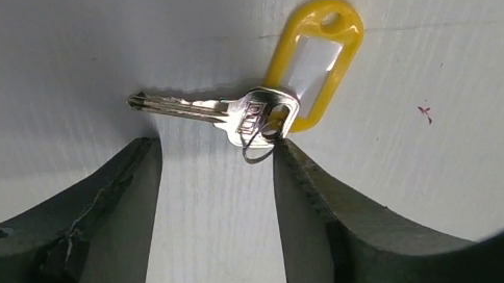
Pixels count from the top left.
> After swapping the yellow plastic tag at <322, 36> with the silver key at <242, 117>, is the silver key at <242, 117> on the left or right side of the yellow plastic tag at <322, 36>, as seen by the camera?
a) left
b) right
b) right
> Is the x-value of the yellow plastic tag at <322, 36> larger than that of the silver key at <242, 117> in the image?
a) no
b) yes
b) yes
